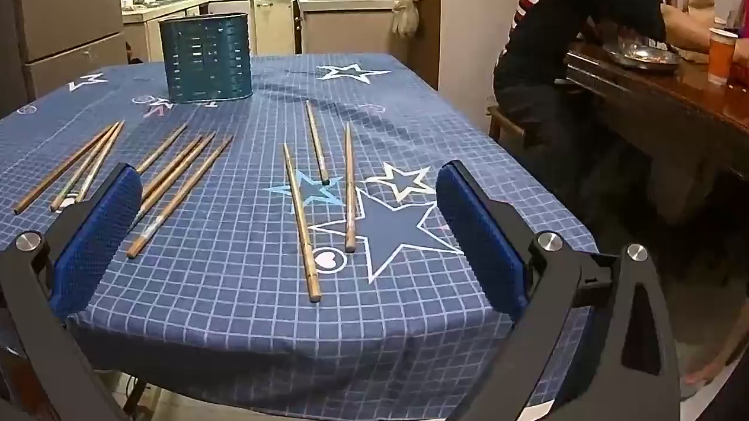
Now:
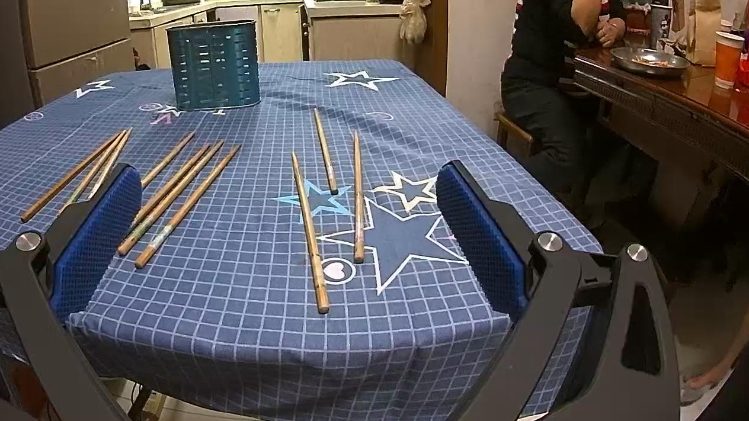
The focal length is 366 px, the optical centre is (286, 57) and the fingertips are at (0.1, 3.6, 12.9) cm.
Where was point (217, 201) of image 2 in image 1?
[209, 191]
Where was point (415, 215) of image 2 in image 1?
[406, 205]
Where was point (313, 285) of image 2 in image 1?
[305, 274]
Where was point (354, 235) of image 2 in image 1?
[345, 225]
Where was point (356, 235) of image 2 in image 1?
[347, 225]
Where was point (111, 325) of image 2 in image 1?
[103, 315]
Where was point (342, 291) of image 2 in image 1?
[334, 280]
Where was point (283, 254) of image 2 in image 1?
[275, 243]
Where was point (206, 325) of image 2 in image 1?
[198, 315]
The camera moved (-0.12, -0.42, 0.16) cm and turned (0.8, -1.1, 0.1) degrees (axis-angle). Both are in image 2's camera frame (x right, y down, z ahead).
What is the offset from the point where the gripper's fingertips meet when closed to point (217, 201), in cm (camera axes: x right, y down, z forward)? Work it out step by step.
Match in image 1: (209, 191)
Lens distortion: small
Without the rotation = (209, 191) rotated by (-0.8, 1.1, -0.1) degrees = (216, 196)
Parallax in y = 196 - 201 = -5 px, too small to triangulate
Depth: about 32.5 cm
Right of the camera: about -6.6 cm
Down from the camera: about 13.7 cm
Offset = (right, down, depth) - fingertips = (-6.6, 13.7, 32.5) - (0.1, 3.6, 12.9) = (-6.7, 10.1, 19.6) cm
Between the fingers? no
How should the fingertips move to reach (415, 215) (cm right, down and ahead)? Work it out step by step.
Match in image 1: (406, 205)
Lens distortion: too large to triangulate
Depth: about 27.3 cm
Right of the camera: about 10.8 cm
Down from the camera: about 13.3 cm
Offset = (right, down, depth) - fingertips = (10.8, 13.3, 27.3) - (0.1, 3.6, 12.9) = (10.7, 9.7, 14.4) cm
Between the fingers? no
